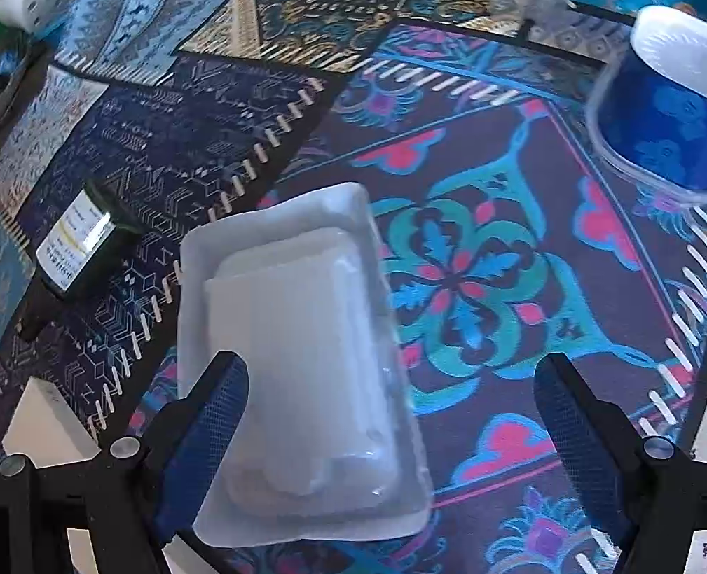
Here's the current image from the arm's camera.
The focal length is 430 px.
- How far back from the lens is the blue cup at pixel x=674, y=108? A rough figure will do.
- 10 cm
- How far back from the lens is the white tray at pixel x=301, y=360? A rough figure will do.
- 12 cm
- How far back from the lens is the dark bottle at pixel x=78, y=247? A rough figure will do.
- 16 cm
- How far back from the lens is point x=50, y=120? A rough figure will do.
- 28 cm
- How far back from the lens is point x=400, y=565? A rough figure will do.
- 12 cm
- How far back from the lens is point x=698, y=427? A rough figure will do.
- 11 cm
